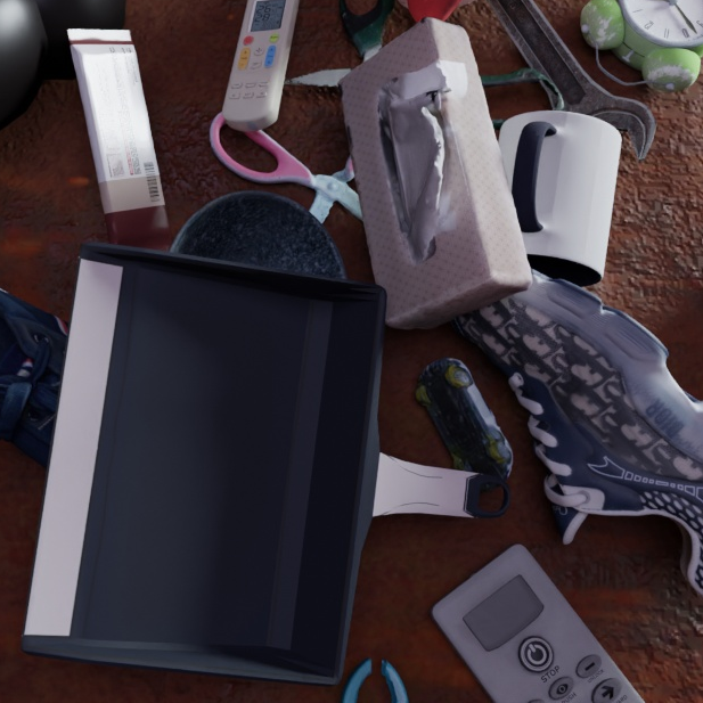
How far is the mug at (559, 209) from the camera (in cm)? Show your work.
Edge pixels: (559, 110), (559, 279)
Real size ≈ 11.0 cm
Apparent size = 279 - 110 = 169 px
Focal length ≈ 1050 px
Distance = focal length × real size / apparent size = 1050 × 11.0 / 169 = 68.3 cm
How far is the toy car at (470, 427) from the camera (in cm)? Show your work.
Edge pixels: (438, 360), (504, 482)
Real size ≈ 9.0 cm
Apparent size = √((504 - 438)² + (482 - 360)²) = 139 px
Distance = focal length × real size / apparent size = 1050 × 9.0 / 139 = 68.0 cm
